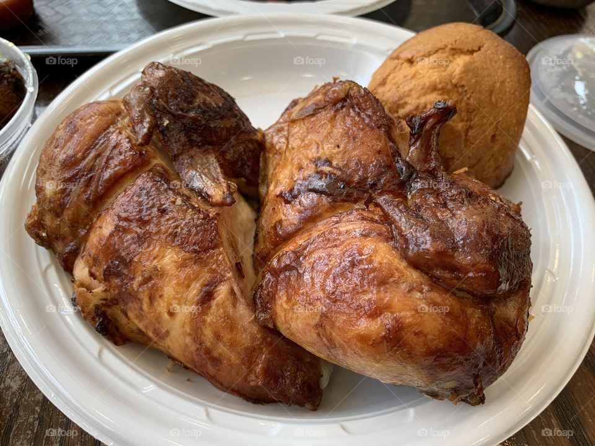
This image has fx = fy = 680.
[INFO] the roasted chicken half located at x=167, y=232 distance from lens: 292mm
